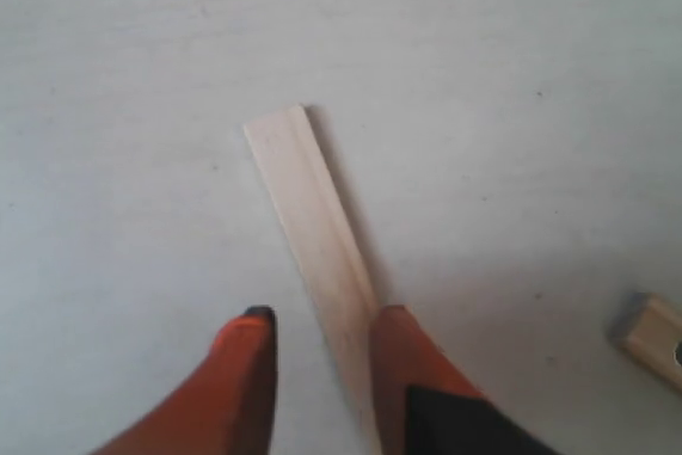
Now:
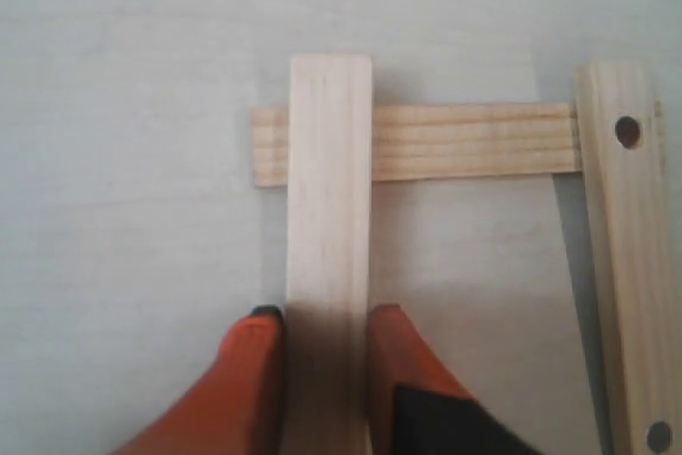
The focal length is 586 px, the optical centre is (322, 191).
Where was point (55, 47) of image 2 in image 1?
out of view
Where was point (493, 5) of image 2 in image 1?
out of view
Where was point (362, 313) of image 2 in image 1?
moved
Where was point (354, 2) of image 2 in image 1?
out of view
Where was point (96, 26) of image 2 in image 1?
out of view
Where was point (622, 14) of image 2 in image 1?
out of view
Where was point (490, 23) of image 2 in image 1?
out of view
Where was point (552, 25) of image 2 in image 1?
out of view
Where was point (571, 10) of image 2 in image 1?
out of view
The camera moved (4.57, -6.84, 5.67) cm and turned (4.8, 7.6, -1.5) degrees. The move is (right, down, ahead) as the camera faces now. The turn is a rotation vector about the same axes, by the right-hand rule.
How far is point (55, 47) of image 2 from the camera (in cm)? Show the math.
In image 1: out of view, so can't triangulate
Estimated depth ≈ 13.1 cm
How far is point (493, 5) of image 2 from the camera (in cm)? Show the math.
In image 1: out of view, so can't triangulate
Estimated depth ≈ 16.2 cm
